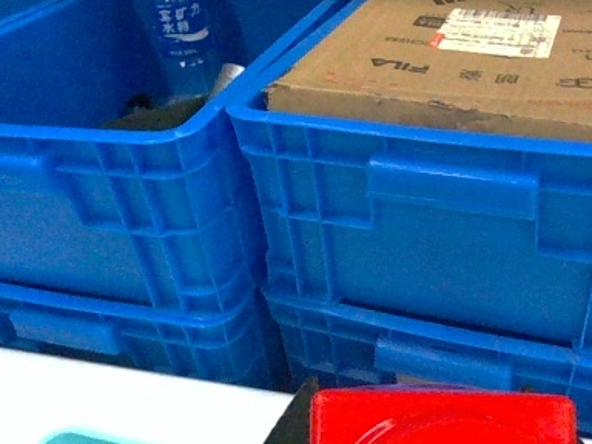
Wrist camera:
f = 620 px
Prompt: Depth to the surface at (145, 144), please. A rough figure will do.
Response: Roughly 0.40 m.

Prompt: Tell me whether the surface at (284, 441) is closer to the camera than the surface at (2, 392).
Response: Yep.

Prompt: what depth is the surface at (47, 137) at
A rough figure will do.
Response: Roughly 0.42 m.

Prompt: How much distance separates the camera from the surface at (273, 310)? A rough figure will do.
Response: Roughly 0.51 m.

